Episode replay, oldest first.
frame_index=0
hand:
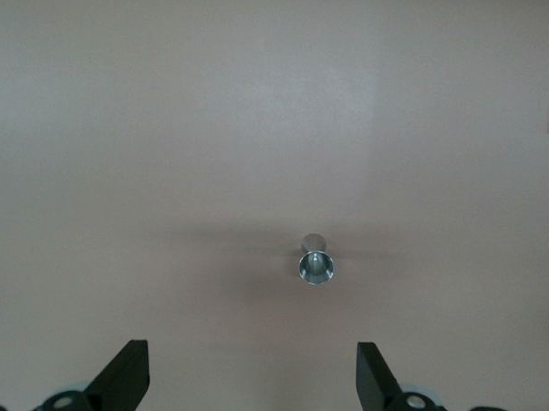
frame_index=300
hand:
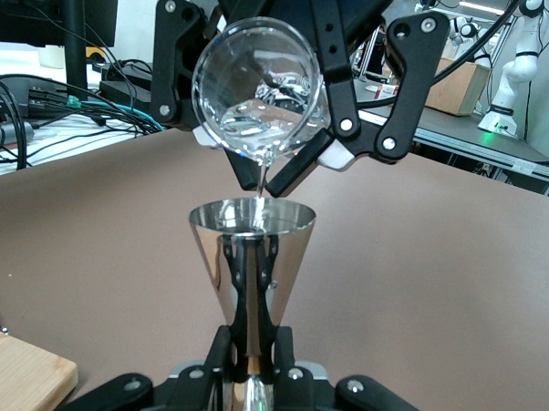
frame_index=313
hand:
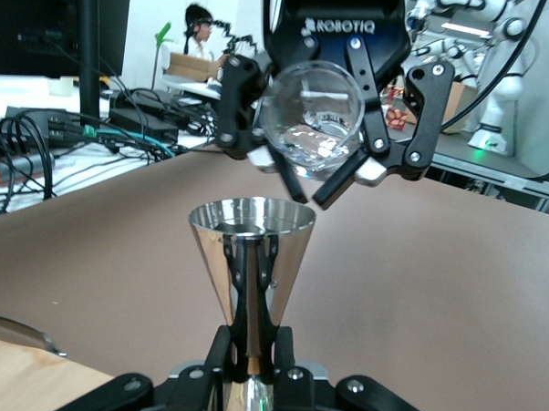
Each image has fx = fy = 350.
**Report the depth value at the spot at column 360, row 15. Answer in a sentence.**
The depth of the spot at column 360, row 15 is 23.0 centimetres.

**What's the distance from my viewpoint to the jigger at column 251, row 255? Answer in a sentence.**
From the viewpoint of this photo, the jigger at column 251, row 255 is 11.2 centimetres away.

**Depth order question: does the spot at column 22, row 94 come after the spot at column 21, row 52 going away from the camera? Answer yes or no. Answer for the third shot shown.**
Yes.

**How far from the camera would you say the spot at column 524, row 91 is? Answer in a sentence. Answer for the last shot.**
The distance from the camera to the spot at column 524, row 91 comes out to 222.8 centimetres.

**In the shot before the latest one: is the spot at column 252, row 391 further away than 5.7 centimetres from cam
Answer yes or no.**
Yes.

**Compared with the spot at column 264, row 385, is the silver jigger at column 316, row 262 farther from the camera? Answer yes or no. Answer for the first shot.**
No.

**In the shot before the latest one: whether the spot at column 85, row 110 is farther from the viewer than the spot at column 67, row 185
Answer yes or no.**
Yes.

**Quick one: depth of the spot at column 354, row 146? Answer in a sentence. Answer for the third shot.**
In camera coordinates, the spot at column 354, row 146 has a depth of 22.1 centimetres.

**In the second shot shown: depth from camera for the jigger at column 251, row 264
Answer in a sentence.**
The distance from the camera to the jigger at column 251, row 264 comes out to 11.7 centimetres.

